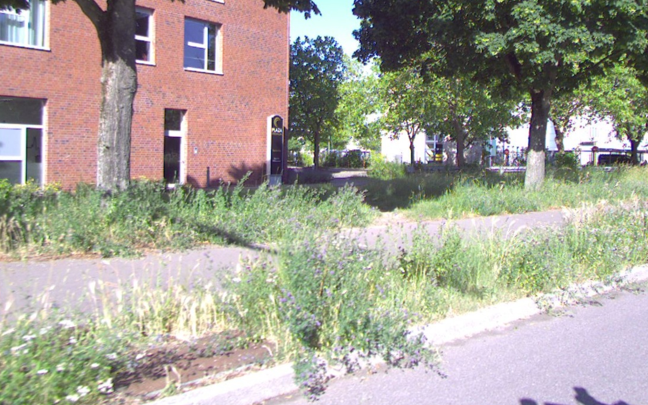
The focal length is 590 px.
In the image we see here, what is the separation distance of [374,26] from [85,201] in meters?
11.1

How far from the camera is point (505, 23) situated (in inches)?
610

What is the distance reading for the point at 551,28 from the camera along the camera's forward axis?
11.9m

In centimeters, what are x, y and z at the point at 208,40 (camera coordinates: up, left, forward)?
(668, 498, 2459)

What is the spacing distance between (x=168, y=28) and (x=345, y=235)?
56.9 feet

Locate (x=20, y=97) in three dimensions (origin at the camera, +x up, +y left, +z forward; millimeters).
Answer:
(3584, 10849, 20439)

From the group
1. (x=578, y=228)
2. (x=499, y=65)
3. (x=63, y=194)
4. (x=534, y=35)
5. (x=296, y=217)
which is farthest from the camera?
(x=499, y=65)

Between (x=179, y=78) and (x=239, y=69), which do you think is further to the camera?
(x=239, y=69)

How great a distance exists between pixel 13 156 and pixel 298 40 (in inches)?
1104

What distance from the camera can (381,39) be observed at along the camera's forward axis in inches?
727

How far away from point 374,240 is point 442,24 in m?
7.72

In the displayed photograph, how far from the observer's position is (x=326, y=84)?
43262 millimetres

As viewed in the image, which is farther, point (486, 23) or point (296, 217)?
point (486, 23)

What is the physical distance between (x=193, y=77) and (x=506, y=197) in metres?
15.5

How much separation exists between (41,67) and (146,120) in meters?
4.32

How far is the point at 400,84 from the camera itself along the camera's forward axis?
115 feet

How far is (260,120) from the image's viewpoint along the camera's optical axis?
26739 millimetres

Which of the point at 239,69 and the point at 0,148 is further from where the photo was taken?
the point at 239,69

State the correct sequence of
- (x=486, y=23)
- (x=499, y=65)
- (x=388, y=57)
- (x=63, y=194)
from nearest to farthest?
(x=63, y=194) < (x=486, y=23) < (x=388, y=57) < (x=499, y=65)

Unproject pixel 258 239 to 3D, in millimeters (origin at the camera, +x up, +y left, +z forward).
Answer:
(-458, 863, 7740)

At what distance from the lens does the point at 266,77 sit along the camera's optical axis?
26.9 m

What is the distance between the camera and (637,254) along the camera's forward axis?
7.49 metres

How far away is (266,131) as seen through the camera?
27.1m
